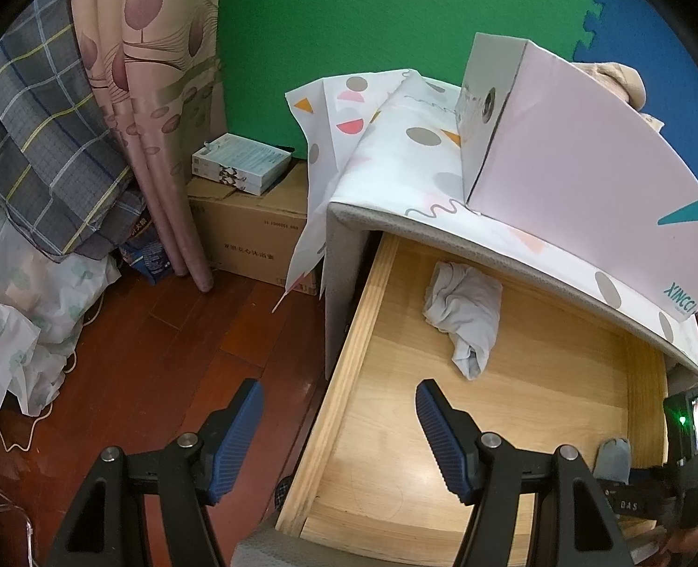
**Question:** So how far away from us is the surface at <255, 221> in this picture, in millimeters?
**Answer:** I'd say 503 millimeters.

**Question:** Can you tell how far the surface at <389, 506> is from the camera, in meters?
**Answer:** The surface at <389, 506> sits about 0.176 meters away.

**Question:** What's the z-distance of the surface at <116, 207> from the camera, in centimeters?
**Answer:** 42.6 centimeters from the camera.

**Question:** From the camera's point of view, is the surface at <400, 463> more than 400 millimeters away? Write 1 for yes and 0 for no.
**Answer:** 0

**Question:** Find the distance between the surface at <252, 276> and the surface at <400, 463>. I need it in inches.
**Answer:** Straight line: 22.2 inches.

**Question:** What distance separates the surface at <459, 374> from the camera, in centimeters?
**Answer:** 24.8 centimeters from the camera.

